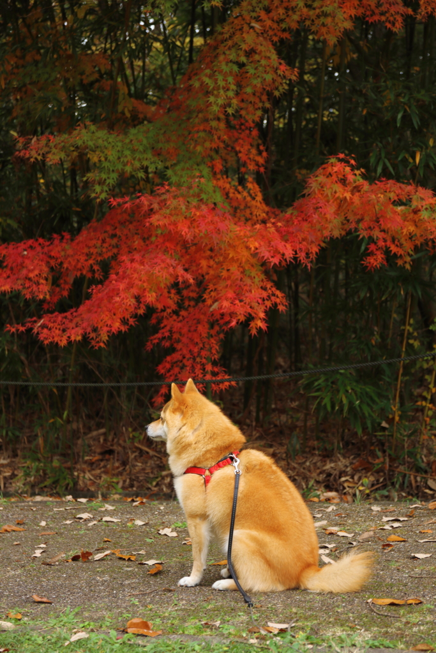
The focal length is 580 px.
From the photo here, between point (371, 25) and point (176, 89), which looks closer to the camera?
point (176, 89)

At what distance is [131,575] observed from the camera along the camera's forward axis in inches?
135

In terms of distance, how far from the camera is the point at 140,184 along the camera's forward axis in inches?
219

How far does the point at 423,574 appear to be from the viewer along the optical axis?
10.8 ft

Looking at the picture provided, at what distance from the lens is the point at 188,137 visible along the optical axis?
5.03m

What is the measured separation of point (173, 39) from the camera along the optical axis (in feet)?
22.7

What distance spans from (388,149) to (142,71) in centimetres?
292

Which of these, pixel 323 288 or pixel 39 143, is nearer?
pixel 39 143

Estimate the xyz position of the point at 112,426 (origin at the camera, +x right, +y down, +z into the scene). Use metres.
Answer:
(-1.24, 1.17, 6.82)

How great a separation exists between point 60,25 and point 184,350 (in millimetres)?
3807

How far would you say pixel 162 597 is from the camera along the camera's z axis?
9.80 feet

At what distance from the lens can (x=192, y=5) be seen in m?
6.35

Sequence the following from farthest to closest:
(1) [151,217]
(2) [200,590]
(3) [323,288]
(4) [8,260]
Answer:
(3) [323,288] > (4) [8,260] > (1) [151,217] > (2) [200,590]

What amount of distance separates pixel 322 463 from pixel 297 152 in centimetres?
337

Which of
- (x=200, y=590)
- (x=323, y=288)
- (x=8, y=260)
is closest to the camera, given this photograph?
(x=200, y=590)

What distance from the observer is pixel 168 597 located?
9.78 feet

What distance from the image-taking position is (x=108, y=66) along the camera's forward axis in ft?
19.4

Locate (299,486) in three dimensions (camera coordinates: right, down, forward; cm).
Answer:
(83, 163, 593)

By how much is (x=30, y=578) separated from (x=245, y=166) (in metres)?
4.12

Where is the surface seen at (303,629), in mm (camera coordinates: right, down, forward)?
(366, 1296, 2500)

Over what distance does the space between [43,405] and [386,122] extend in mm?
4783

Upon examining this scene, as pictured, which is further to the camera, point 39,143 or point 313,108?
point 313,108

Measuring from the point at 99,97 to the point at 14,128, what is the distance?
1472 mm
